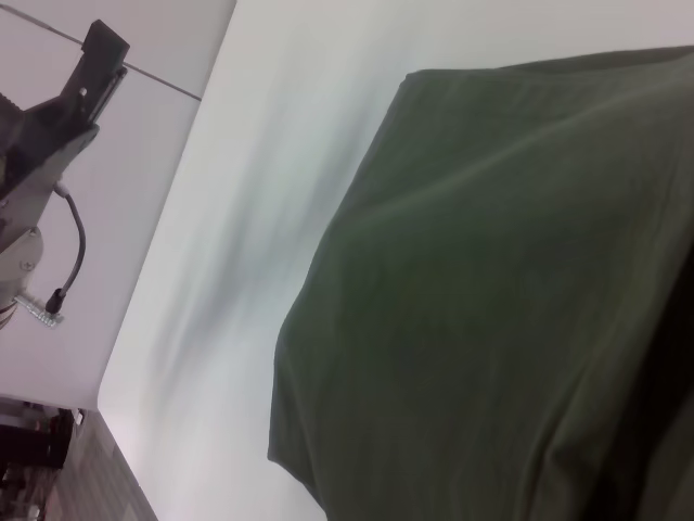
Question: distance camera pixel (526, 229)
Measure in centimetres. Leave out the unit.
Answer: 28.0

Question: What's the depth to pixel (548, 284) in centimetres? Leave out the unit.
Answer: 26.3

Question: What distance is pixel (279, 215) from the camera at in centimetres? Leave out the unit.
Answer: 52.7

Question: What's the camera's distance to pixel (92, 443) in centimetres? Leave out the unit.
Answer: 386.2

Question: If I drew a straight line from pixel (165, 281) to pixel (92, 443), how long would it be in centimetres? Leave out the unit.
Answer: 355.3

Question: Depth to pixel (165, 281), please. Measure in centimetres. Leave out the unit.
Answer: 72.5

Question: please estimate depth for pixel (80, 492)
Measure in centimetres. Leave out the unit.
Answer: 376.8

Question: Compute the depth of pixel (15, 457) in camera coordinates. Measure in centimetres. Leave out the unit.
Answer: 420.5

